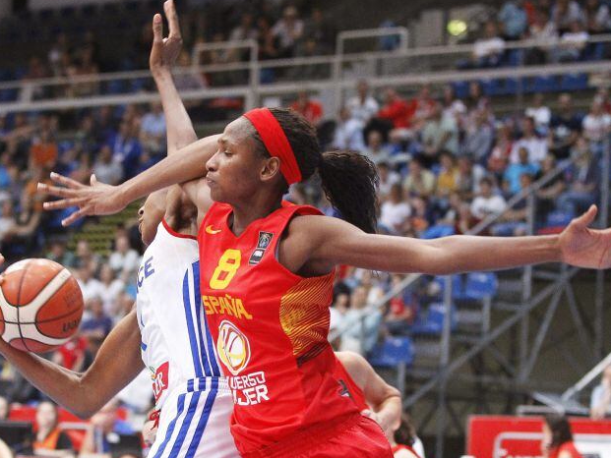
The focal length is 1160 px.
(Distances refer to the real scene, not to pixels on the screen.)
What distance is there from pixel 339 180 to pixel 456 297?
951cm

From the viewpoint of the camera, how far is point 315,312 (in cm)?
371

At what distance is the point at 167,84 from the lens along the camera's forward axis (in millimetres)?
4649

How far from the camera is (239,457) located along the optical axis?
400cm

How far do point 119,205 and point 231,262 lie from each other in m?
0.54

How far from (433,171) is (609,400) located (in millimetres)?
4855

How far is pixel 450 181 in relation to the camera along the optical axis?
14.8 metres

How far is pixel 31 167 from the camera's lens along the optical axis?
785 inches

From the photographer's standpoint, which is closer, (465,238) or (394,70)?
(465,238)

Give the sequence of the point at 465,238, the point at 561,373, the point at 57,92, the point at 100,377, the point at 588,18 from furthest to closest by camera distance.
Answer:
the point at 57,92 → the point at 588,18 → the point at 561,373 → the point at 100,377 → the point at 465,238

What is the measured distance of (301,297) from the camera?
3668mm

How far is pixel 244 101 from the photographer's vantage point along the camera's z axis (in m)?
18.9

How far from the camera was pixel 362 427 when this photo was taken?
381 cm

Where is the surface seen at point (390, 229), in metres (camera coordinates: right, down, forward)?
(1.02, 0.01, 13.99)

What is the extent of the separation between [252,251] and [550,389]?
10.4 meters

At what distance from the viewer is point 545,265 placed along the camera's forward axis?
14307mm

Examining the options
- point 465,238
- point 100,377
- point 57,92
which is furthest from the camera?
point 57,92

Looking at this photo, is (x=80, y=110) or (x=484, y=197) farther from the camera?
(x=80, y=110)

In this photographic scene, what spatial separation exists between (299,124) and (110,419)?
8049 millimetres

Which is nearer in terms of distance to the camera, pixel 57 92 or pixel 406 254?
pixel 406 254

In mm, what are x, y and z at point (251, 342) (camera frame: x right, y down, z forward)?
(-174, 364, 3705)

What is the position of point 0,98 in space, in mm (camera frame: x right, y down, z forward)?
(-5838, -2495, 22079)

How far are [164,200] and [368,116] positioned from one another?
12491mm
